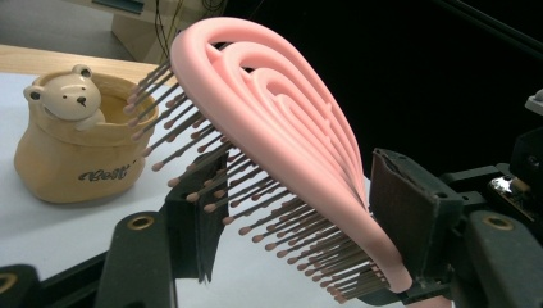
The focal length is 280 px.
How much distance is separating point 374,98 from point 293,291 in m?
1.06

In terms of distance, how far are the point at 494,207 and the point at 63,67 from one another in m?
0.45

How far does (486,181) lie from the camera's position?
0.16m

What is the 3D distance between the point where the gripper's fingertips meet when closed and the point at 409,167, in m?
0.04

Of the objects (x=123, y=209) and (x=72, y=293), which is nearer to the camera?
(x=72, y=293)

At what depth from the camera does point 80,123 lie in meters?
0.17

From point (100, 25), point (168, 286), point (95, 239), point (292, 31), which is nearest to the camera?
point (168, 286)

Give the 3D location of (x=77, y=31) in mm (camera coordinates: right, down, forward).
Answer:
(-1133, -715, 1606)

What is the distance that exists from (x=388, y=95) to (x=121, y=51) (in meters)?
1.54

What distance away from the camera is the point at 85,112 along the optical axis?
0.527ft

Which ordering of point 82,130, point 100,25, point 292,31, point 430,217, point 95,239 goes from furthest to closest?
point 100,25
point 292,31
point 95,239
point 82,130
point 430,217

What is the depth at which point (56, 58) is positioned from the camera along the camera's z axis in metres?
0.36

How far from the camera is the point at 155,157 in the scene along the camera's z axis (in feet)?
0.95

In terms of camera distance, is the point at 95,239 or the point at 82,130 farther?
the point at 95,239

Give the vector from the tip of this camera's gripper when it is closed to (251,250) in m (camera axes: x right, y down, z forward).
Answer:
(-0.028, 0.083, 0.145)

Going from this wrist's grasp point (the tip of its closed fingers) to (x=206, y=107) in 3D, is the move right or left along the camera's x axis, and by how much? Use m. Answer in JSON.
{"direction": "left", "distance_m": 0.022}

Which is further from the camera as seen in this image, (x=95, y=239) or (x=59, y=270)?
(x=95, y=239)

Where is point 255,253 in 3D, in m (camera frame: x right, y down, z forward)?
(-0.015, 0.093, 0.260)

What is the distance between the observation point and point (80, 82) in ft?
0.52

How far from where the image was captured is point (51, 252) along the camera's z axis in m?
0.18

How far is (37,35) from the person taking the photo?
1.39 m

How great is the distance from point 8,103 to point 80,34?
1.74m

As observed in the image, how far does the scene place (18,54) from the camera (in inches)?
13.09

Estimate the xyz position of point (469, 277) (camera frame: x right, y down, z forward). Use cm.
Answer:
(4.4, 2.8, 6.1)

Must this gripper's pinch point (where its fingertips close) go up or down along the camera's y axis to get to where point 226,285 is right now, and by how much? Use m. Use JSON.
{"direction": "down", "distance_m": 0.097}

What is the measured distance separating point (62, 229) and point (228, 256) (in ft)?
0.41

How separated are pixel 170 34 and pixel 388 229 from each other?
1674 millimetres
